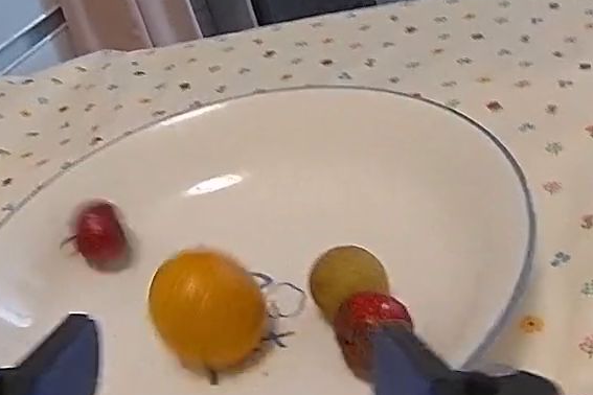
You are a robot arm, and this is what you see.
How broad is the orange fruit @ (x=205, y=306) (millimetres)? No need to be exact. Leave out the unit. 41
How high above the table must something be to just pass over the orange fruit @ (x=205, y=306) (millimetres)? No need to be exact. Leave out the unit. 36
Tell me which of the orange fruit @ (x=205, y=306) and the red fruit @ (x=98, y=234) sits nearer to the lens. orange fruit
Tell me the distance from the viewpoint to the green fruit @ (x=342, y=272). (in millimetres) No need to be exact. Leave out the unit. 246
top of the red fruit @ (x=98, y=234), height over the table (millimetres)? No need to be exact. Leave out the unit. 33
